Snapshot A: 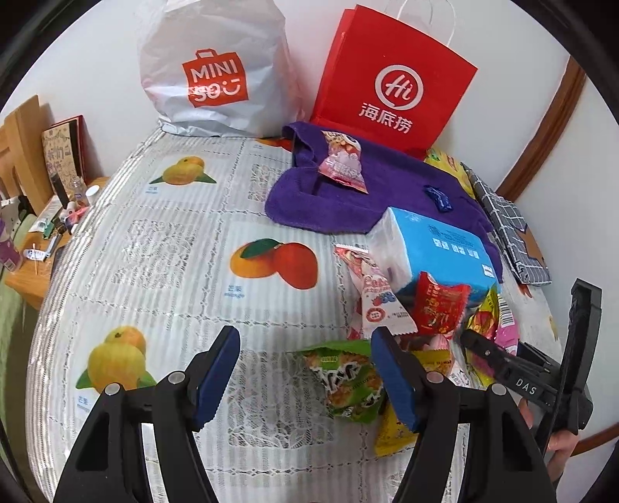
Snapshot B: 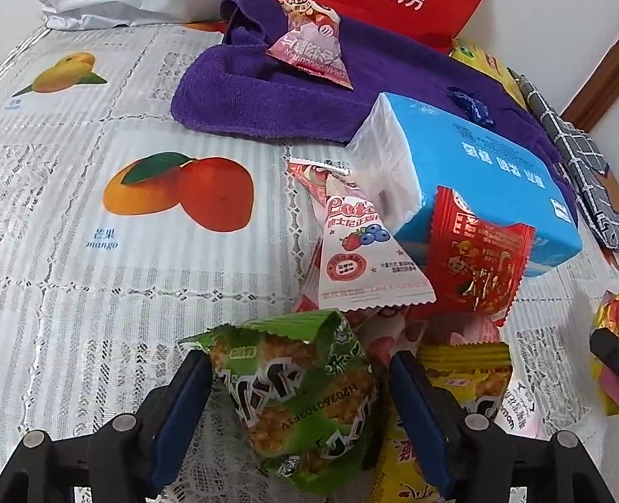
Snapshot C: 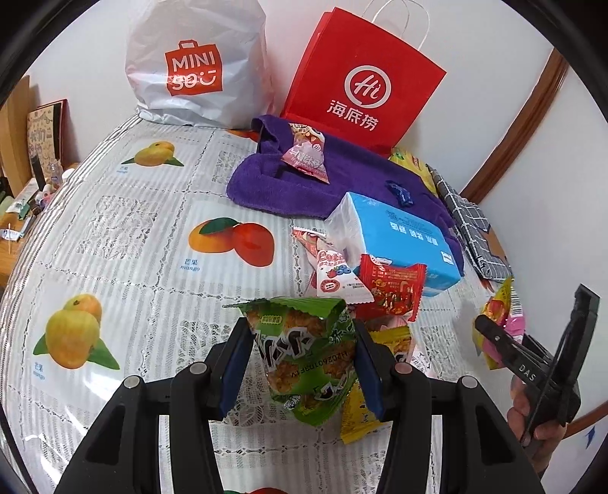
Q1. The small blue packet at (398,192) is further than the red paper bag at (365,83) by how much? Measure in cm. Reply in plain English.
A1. Relative to the camera, the small blue packet at (398,192) is deeper than the red paper bag at (365,83) by 8.8 centimetres.

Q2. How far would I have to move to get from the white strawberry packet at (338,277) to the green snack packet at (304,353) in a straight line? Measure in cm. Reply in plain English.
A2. In the real scene, the white strawberry packet at (338,277) and the green snack packet at (304,353) are separated by 8.1 centimetres, point to point.

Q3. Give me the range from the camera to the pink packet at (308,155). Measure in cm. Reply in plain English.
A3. In camera coordinates, the pink packet at (308,155) has a depth of 29.1 centimetres.

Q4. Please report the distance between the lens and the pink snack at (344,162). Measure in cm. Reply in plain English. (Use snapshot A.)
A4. The camera sees the pink snack at (344,162) at a depth of 28.4 centimetres.

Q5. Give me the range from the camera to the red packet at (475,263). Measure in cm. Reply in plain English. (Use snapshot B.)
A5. Looking through the camera, the red packet at (475,263) is about 12.7 centimetres away.

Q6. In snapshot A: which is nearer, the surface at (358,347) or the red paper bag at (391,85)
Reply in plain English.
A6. Of the surface at (358,347) and the red paper bag at (391,85), the lower depth value goes to the surface at (358,347).

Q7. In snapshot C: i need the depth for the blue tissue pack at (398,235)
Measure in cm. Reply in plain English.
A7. In camera coordinates, the blue tissue pack at (398,235) has a depth of 21.4 centimetres.

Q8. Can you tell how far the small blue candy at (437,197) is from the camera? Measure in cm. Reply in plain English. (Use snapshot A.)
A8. The image puts the small blue candy at (437,197) at a depth of 35.7 centimetres.

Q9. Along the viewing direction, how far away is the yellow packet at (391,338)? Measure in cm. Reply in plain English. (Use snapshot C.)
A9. The depth of the yellow packet at (391,338) is 14.1 centimetres.

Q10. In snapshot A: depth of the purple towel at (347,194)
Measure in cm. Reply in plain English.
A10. The image puts the purple towel at (347,194) at a depth of 30.3 centimetres.

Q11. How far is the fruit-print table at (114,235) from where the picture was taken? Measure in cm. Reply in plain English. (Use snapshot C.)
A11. From where the picture was taken, the fruit-print table at (114,235) is about 16.5 centimetres away.

